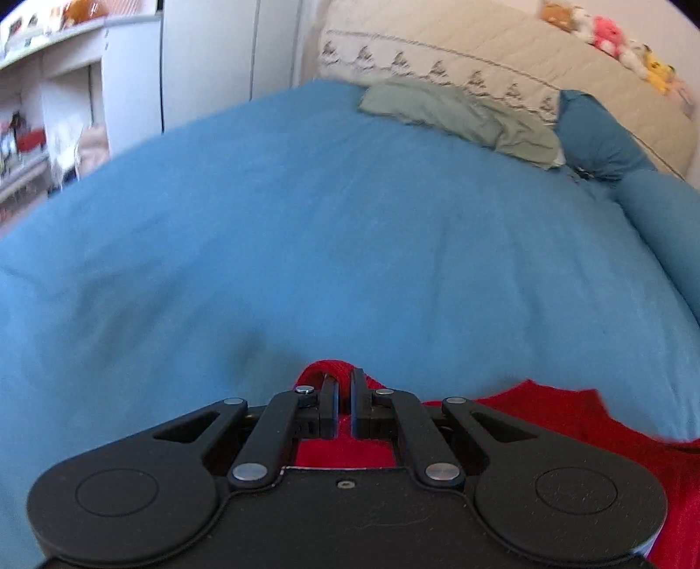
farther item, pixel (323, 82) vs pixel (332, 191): Pixel (323, 82)
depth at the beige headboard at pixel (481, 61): 93.3 cm
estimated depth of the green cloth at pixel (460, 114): 80.1 cm
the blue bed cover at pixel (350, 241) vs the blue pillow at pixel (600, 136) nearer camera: The blue bed cover
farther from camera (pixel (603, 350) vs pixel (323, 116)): Pixel (323, 116)
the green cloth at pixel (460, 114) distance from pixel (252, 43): 85.0 cm
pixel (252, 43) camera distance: 93.1 cm
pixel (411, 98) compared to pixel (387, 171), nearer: Pixel (387, 171)
